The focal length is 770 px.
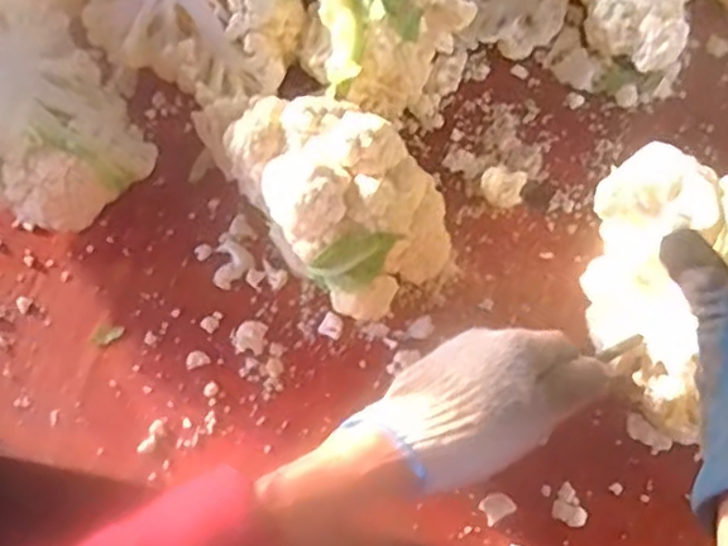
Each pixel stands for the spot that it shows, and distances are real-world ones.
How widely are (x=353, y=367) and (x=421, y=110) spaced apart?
19.0 centimetres

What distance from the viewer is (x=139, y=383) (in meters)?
0.47

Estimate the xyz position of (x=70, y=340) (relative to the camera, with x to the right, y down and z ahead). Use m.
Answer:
(-0.180, 0.044, 0.484)

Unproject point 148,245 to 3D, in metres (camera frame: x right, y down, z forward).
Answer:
(-0.138, -0.015, 0.512)

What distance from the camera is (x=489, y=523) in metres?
0.42

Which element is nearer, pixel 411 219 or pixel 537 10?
pixel 411 219

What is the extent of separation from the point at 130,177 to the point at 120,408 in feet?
0.47

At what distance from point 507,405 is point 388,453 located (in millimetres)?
63

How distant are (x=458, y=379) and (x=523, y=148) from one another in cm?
21.9

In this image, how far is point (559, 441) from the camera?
43.7 centimetres

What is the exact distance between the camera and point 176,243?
1.674 ft

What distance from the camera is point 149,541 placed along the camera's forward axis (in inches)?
13.44

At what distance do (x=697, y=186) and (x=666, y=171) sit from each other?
0.02 metres

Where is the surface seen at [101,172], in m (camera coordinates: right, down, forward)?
(-0.155, -0.057, 0.478)

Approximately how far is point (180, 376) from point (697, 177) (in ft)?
1.02

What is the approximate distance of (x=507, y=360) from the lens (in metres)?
0.38

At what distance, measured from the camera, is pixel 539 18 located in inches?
21.82

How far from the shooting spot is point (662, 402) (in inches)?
16.28

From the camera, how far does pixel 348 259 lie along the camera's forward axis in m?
0.44
